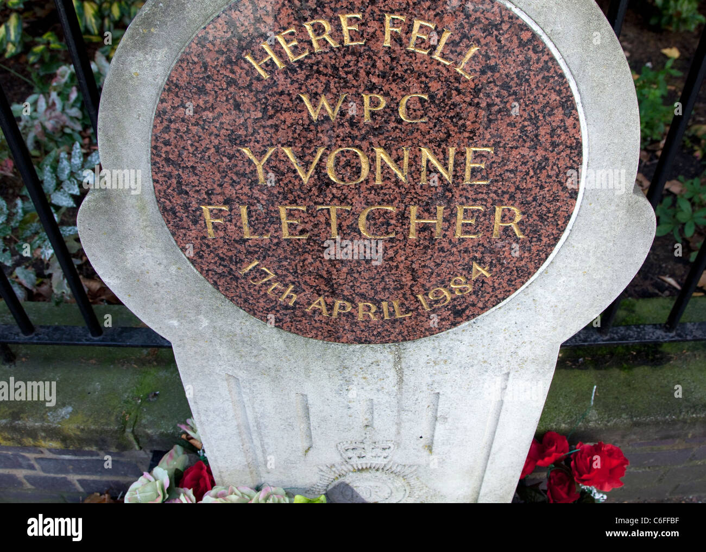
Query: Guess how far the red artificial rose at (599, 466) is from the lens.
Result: 105.1 centimetres or so.
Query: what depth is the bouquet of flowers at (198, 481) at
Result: The depth is 108.7 centimetres.
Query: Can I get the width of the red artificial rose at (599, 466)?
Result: It measures about 7.3 centimetres.
